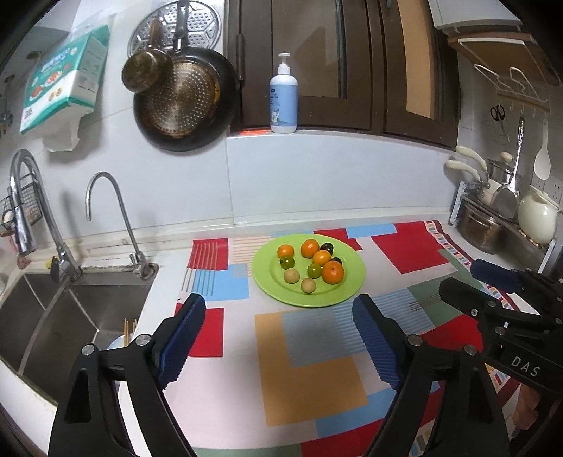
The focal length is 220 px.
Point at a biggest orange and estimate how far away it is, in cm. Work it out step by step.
Pixel: (332, 272)
Endpoints: (330, 284), (336, 261)
Apparent size = sqrt((336 - 330)**2 + (284 - 261)**2) = 24 px
Real size ~ 4.1 cm
Depth = focal length * real size / apparent size = 220 * 4.1 / 24 = 37.6 cm
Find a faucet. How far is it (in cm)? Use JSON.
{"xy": [127, 225], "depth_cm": 36.2}
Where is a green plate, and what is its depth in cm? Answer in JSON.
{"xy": [346, 291], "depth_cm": 34.7}
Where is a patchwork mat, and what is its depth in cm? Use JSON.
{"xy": [313, 365], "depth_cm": 25.0}
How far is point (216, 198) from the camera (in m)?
0.47
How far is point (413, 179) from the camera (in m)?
0.51
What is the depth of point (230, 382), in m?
0.23
